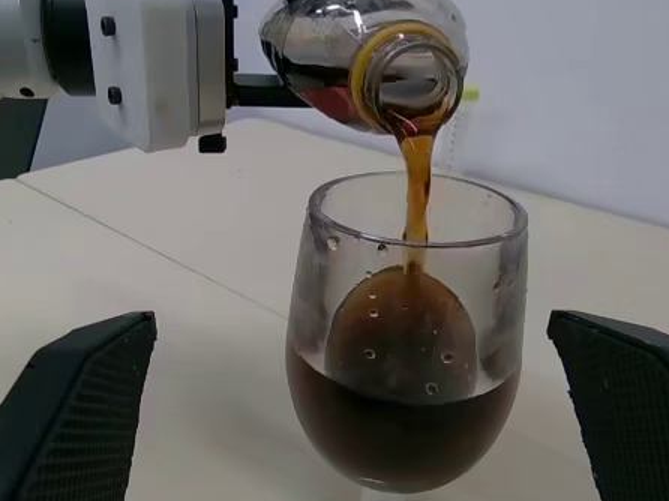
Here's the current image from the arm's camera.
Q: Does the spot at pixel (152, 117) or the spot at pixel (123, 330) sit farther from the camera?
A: The spot at pixel (152, 117)
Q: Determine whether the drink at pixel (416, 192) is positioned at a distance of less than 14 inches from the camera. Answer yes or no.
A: Yes
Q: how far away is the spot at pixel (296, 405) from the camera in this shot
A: 7.2 inches
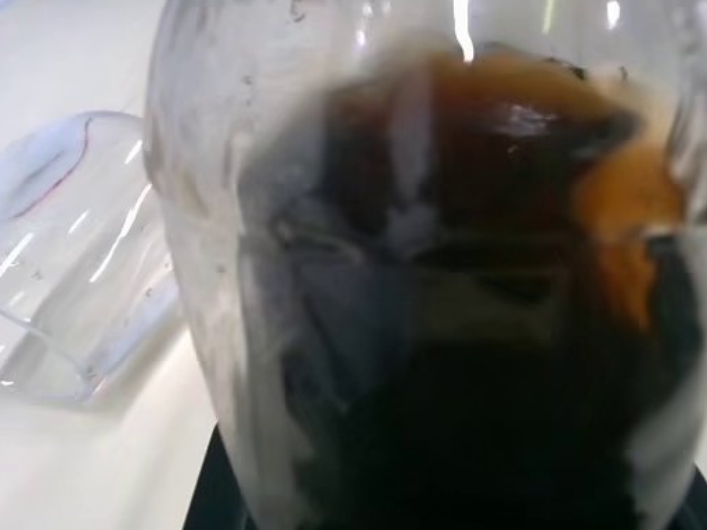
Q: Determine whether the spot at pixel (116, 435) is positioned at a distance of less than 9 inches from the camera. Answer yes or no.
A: Yes
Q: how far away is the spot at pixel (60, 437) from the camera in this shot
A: 6.9 inches
